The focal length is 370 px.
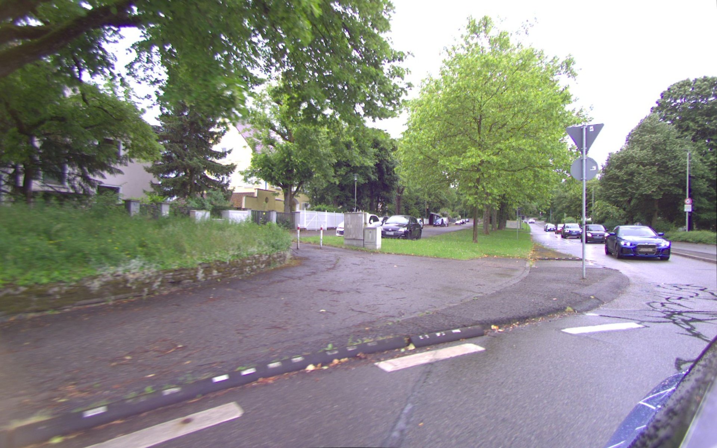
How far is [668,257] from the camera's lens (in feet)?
51.4

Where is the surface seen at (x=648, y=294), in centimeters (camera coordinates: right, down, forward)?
(605, 149, 763)

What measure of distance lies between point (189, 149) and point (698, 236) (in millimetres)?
43965

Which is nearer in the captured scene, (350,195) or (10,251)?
(10,251)

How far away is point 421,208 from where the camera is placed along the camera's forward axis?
77253mm

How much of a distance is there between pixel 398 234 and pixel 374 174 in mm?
27078

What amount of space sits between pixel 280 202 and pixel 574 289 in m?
31.3

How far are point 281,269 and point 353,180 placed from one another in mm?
30037

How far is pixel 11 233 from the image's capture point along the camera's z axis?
5.77 metres

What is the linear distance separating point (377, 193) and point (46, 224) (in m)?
51.7

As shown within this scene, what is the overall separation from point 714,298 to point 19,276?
38.6 feet

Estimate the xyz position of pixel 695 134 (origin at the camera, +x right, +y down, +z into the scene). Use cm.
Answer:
(3874, -932, 4200)

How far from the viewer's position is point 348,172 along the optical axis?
1614 inches

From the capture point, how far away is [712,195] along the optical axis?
41.6 metres

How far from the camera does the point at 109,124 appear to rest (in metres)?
12.7

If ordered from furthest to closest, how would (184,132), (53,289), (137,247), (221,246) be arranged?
(184,132) > (221,246) > (137,247) > (53,289)

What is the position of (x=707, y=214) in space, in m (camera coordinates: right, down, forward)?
(39.03, -0.60, 40.96)

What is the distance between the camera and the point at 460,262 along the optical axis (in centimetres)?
1223

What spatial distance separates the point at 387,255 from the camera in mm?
13599

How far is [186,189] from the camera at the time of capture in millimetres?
21760

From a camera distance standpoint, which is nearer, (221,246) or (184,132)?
(221,246)

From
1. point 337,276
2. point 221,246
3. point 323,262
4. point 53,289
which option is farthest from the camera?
point 323,262
